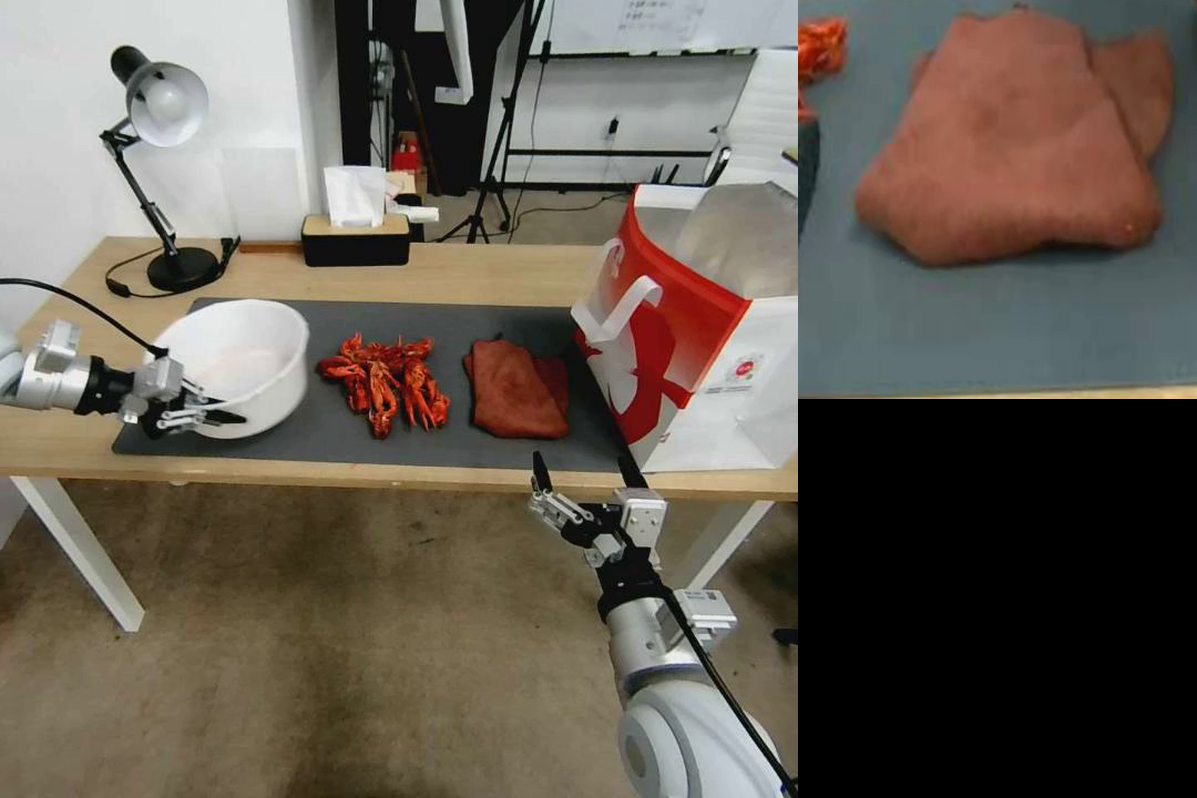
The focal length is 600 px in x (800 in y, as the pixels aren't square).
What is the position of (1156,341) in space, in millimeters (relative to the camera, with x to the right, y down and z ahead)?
(60, 40, 230)

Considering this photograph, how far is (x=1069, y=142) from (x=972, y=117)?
6.0 cm

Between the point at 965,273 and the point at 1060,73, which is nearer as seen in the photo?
the point at 965,273

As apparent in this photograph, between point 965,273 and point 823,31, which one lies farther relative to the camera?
point 823,31

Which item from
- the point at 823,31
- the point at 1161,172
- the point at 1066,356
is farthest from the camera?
the point at 823,31

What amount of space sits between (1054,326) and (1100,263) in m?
0.04

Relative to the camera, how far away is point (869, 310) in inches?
10.32

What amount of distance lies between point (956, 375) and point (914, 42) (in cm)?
27.9

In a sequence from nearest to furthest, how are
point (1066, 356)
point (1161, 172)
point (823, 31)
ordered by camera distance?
point (1066, 356) → point (1161, 172) → point (823, 31)

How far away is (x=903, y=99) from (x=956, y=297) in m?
0.17

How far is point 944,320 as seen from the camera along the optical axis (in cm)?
25.2

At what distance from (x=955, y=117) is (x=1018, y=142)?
4.1cm

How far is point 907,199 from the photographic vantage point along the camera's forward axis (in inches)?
11.07

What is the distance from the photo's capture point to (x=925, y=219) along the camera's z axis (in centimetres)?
27.5

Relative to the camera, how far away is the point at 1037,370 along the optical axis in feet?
0.75

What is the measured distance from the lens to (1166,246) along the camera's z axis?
26.6 centimetres

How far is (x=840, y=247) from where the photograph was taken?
0.29m

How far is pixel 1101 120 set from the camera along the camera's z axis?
11.61 inches

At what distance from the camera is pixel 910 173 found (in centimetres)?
29.0

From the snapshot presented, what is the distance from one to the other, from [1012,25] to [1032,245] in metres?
0.19

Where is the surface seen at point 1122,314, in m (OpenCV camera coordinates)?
(0.049, 0.034, 0.242)

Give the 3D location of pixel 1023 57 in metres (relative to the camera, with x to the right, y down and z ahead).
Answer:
(0.016, -0.067, 0.373)

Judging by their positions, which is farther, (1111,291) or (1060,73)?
(1060,73)
